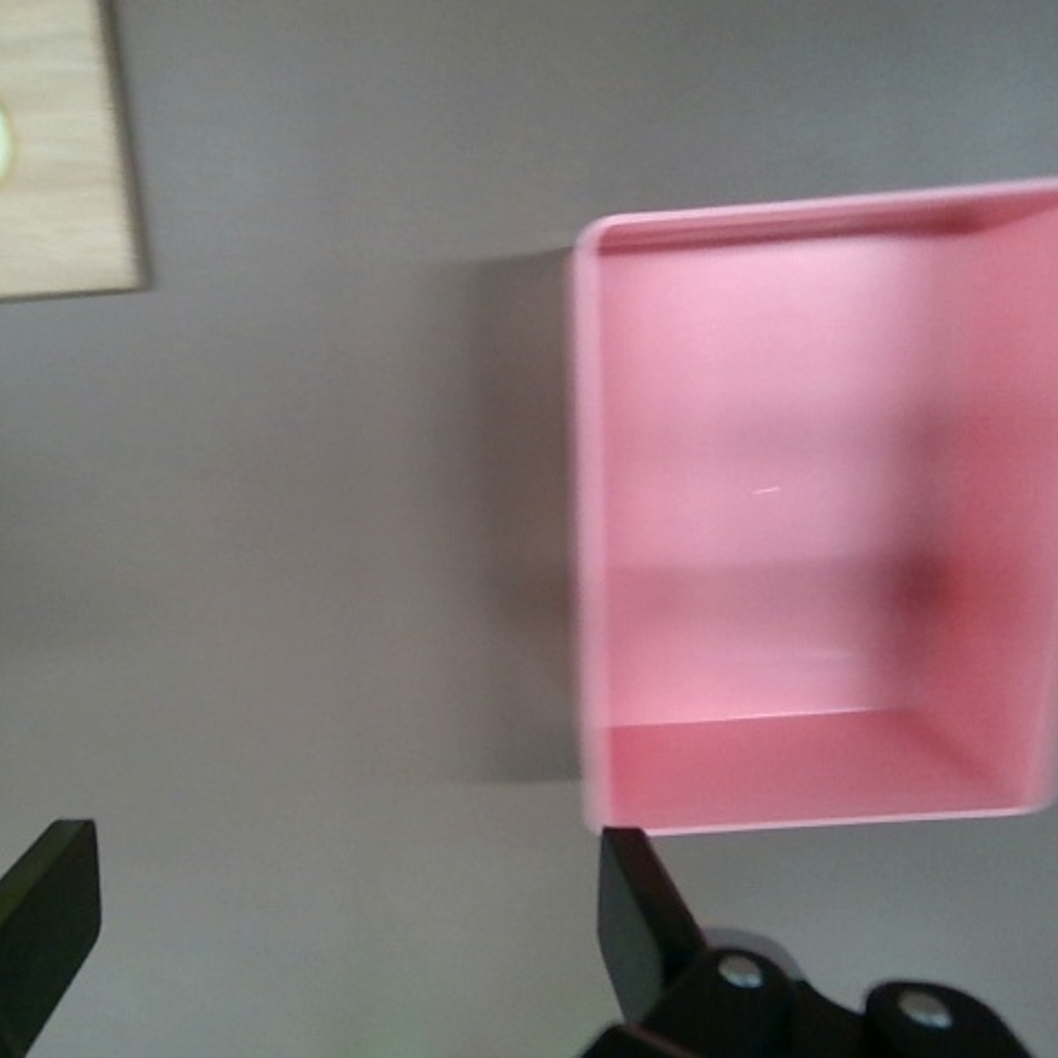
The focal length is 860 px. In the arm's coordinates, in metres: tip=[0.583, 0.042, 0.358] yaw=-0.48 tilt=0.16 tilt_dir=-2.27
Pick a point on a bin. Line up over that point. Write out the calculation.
Bin: pixel (816, 596)
Spot straight below the gripper: (409, 472)
Offset right in the picture: about 0.252 m
Offset up in the picture: about -0.080 m
Picture right, in the arm's axes = (cos(yaw), sin(yaw)) = (cos(-0.48), sin(-0.48)) = (0.887, -0.462)
Picture up, in the arm's axes = (-sin(yaw), cos(yaw)) = (0.462, 0.887)
Move = offset right * picture right + offset up * picture up = 0.252 * (0.887, -0.462) + (-0.080) * (0.462, 0.887) = (0.187, -0.187) m
New position = tip + move = (0.583, 0.042) + (0.187, -0.187) = (0.770, -0.145) m
Length of the move = sqrt(0.187^2 + (-0.187)^2) = 0.264 m
Lined up already (within 0.02 m)? 0.264 >= 0.02, so no
